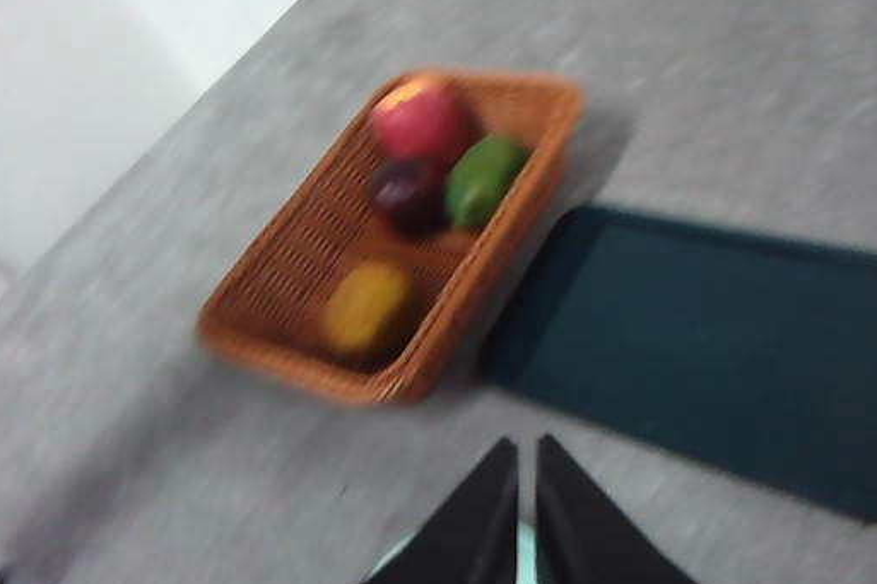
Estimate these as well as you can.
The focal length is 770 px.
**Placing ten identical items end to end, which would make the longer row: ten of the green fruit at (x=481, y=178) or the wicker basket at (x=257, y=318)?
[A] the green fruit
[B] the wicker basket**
[B] the wicker basket

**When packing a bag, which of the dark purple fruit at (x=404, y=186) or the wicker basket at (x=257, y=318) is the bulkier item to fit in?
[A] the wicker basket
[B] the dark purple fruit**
[A] the wicker basket

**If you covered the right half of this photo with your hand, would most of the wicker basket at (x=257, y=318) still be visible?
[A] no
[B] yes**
[B] yes

